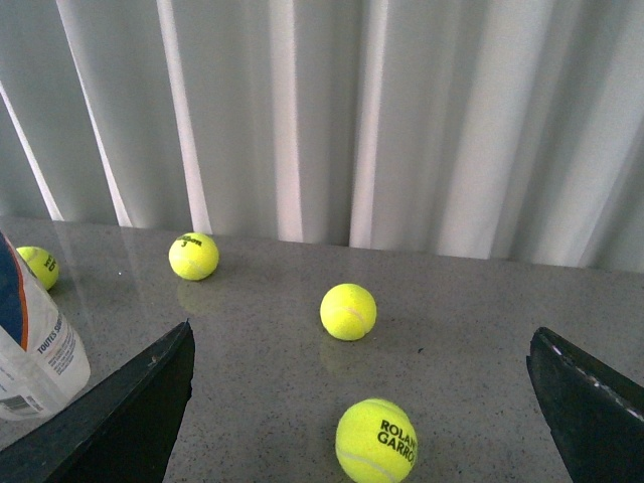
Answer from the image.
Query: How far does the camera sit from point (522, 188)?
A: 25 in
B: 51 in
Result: A
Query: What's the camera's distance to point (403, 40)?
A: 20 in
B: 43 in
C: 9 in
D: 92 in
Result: A
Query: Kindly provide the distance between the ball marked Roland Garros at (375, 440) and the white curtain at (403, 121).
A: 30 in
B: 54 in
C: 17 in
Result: C
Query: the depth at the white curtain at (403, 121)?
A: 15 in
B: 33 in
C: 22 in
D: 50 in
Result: C
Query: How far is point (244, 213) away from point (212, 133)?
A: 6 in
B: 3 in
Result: A
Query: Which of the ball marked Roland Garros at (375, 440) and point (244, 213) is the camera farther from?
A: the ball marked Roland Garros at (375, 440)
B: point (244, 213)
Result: B
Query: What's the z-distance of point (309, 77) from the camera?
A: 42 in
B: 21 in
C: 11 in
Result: B
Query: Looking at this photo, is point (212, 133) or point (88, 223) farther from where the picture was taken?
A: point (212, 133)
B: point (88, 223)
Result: B
